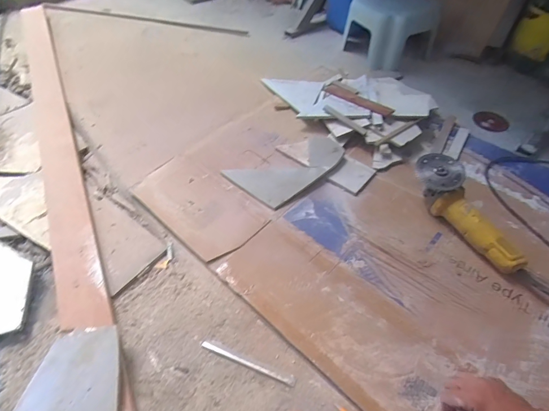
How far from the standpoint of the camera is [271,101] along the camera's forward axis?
1.023 metres

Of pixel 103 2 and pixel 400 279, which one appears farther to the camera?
pixel 103 2

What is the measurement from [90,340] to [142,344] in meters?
0.088

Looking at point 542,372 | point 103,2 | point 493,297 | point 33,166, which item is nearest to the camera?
point 542,372

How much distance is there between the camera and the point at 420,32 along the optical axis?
1.173 metres

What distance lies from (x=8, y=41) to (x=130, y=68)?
57.1 cm

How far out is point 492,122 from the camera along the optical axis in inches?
39.73

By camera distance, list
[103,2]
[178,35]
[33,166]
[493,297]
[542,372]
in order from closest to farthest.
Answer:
1. [542,372]
2. [493,297]
3. [33,166]
4. [178,35]
5. [103,2]

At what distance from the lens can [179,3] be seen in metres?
1.515

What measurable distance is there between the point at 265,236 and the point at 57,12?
1.407 meters

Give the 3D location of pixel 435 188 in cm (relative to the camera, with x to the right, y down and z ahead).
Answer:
(34.3, -3.7, 73.2)

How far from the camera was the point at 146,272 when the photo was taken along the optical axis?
722 millimetres

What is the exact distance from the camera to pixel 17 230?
0.781 meters

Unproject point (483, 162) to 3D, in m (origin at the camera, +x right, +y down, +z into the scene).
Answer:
(0.535, -0.109, 0.877)

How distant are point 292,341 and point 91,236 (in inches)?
18.66

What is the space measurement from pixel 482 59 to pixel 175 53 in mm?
1090

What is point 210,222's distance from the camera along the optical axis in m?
0.769

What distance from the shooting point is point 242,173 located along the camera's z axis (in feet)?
2.792

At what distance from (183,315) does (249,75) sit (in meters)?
0.804

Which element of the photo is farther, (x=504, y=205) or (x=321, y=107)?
(x=321, y=107)

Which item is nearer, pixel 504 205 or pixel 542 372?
pixel 542 372

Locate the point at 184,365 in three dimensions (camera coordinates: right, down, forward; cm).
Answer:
(-15.9, 28.2, 60.4)

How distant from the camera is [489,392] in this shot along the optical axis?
480 mm
